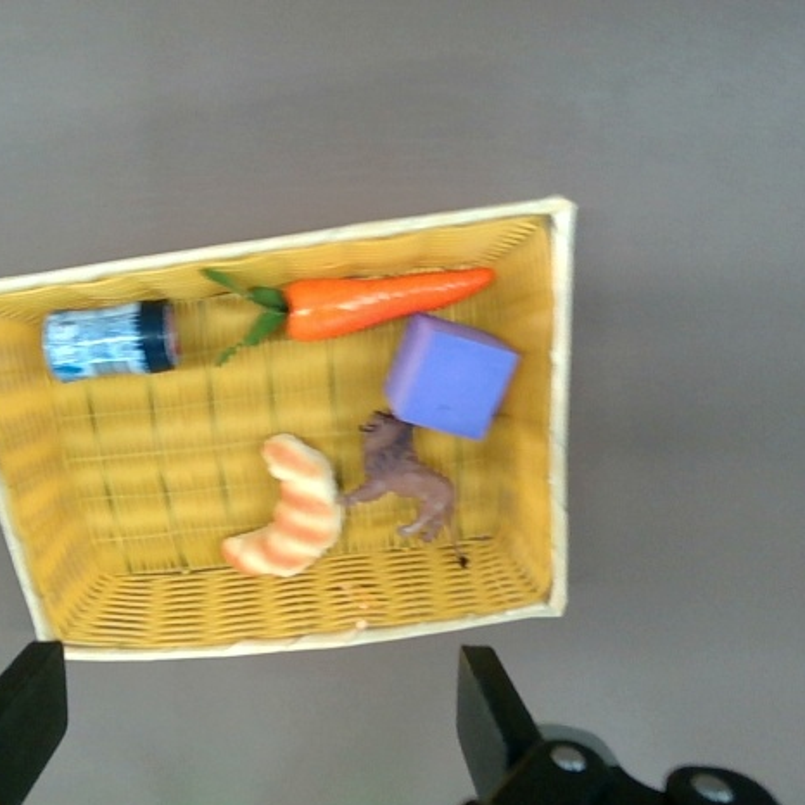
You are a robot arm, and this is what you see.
to reach the carrot located at 318,310 the gripper should move how much each direction in its frame
(in cm) Reply in plain English.
Answer:
To get to the carrot located at 318,310: 1.7 centimeters to the right, 9.7 centimeters up and 28.3 centimeters forward.
Could you tell me the side and height adjustment to line the gripper up with the purple block? (in cm) Tell me briefly.
Answer:
You'd go 10.0 centimeters to the right and 5.3 centimeters up.
In this picture, the yellow basket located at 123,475 is left of the gripper or right? Tell me briefly.
Answer:
It's left for the yellow basket.
How far does the arm still need to advance before the fingertips are even with the yellow basket? (in cm) Tell me briefly.
Answer:
35.0 centimeters from the fingertips.
Measured only along the gripper's pointing direction, how far away from the fingertips is the purple block? (in cm) Tell me briefly.
Answer:
About 26.9 centimeters along the axis.
